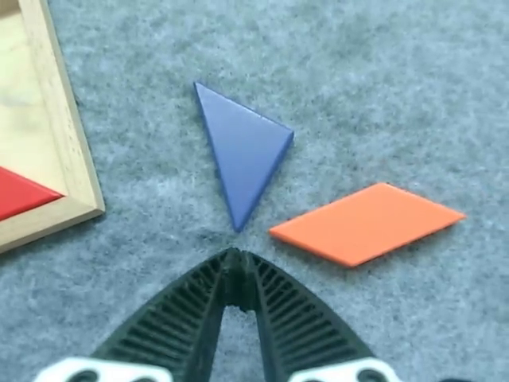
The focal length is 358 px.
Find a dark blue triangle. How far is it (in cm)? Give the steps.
Pixel: (244, 152)
Edges: (214, 157), (293, 136)
Size in pixels = √((293 - 214)² + (157 - 136)²) = 82 px
True size ≈ 3.5 cm
Distance from the camera = focal length · true size / size in pixels = 358 · 3.5 / 82 = 15.3 cm
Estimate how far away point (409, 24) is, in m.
0.173
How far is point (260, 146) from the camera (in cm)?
15.0
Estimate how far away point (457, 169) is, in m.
0.156
